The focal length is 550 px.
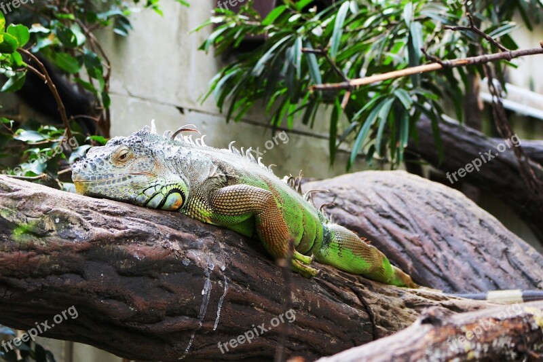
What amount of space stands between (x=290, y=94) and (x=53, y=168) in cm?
308

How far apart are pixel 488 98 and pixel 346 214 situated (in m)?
7.51

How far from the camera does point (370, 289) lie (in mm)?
4023

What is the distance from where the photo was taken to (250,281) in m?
3.17

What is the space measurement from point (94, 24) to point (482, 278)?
536cm

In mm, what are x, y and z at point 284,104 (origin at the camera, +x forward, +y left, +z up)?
(7312, -167, 1020)

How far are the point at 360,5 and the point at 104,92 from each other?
12.0ft

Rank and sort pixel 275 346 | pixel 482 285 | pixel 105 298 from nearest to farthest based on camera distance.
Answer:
pixel 105 298
pixel 275 346
pixel 482 285

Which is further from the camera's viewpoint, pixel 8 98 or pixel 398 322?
pixel 8 98

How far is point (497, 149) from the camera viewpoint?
8.70 meters

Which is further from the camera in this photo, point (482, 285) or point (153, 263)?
point (482, 285)

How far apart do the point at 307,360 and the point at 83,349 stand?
11.4ft

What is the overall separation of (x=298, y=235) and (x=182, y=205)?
85 cm

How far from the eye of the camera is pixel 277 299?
3.26 meters

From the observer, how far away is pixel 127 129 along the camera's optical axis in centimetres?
720

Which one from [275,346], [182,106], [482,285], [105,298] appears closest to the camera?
[105,298]

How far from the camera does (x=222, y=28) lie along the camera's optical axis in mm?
7074

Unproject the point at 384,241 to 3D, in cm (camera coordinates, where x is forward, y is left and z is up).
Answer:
(564, -116, -62)

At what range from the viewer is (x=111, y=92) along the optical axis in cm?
705

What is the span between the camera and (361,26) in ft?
23.5

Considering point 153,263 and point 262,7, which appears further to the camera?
point 262,7

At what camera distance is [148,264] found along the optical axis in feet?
9.02

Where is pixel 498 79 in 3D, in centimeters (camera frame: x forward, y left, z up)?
(728, -301, 134)
